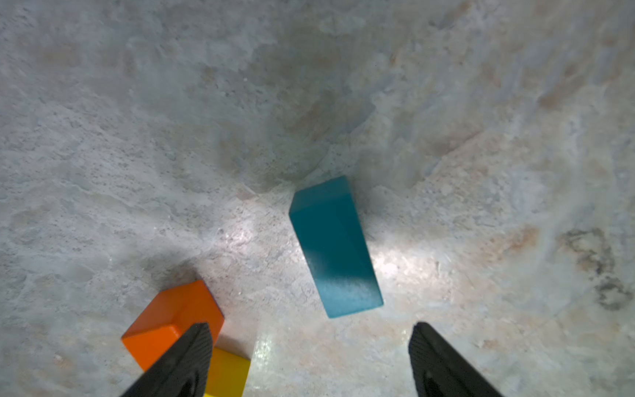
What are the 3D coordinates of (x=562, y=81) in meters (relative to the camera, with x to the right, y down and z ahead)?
(0.093, -0.042, 0.097)

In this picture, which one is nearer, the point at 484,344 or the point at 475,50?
the point at 475,50

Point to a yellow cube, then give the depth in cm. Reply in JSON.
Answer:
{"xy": [227, 377], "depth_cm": 13.7}

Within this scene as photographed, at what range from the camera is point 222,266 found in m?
0.129

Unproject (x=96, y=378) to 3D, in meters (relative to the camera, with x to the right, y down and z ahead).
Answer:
(-0.150, 0.114, 0.162)

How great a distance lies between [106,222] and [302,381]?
14.2 cm

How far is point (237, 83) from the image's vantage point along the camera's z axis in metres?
0.099

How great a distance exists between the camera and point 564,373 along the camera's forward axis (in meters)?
0.148

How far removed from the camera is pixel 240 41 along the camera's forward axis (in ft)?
0.308

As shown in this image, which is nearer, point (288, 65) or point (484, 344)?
point (288, 65)

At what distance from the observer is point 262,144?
0.107m

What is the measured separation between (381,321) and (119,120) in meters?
0.159

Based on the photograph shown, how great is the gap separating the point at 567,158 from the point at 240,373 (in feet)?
0.617

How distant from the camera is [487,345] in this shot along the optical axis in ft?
0.467

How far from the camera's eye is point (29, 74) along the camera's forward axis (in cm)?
9.8

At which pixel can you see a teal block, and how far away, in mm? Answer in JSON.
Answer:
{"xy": [336, 247], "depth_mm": 96}

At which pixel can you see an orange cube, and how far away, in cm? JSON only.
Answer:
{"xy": [174, 320], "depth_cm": 10.7}

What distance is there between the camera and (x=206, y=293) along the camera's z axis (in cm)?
13.0

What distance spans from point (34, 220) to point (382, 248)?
17.9 cm

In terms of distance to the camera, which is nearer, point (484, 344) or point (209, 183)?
point (209, 183)
